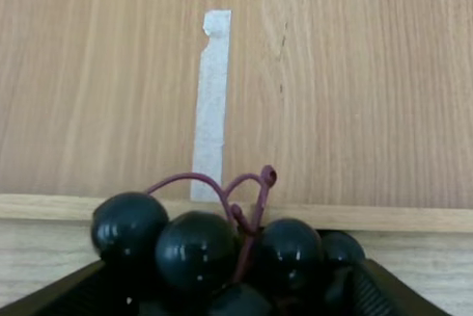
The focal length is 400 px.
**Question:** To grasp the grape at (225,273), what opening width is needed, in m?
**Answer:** My estimate is 0.021 meters.

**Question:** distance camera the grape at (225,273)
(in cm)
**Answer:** It's 9.9 centimeters away.

